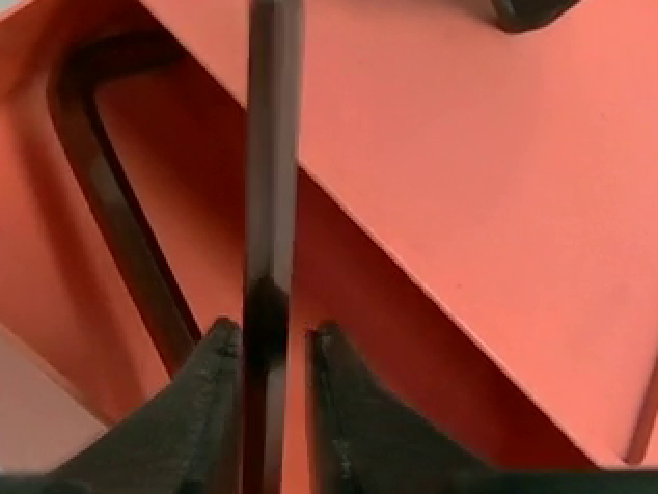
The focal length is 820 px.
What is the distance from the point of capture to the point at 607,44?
0.856 ft

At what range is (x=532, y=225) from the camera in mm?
210

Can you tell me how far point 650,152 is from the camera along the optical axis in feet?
0.828

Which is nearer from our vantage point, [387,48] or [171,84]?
[387,48]

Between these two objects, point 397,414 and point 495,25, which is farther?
point 495,25

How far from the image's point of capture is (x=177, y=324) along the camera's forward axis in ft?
0.697

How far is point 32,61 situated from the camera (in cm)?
19.5

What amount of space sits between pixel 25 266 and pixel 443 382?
0.126 metres

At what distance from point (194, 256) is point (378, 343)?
0.202ft

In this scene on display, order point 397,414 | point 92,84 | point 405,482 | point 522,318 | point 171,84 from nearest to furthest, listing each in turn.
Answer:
point 405,482 < point 397,414 < point 522,318 < point 92,84 < point 171,84

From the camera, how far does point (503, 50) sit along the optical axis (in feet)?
0.750

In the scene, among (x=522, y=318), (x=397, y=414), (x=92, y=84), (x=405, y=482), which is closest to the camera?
(x=405, y=482)

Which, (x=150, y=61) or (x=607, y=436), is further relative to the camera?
(x=150, y=61)

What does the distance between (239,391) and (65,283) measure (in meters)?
0.103

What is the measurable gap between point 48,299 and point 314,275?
3.03 inches

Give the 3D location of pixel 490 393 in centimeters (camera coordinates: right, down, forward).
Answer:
(4.8, 4.4, 25.0)

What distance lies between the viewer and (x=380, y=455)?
87 millimetres

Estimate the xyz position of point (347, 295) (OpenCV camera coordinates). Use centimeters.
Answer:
(0.5, 1.4, 24.4)

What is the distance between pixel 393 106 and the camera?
0.642 ft

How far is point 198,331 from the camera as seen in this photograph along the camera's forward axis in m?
0.216

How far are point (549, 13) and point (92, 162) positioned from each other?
0.426 ft

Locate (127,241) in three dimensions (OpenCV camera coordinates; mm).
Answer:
(-53, -1, 212)

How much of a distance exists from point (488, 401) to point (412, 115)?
97 mm
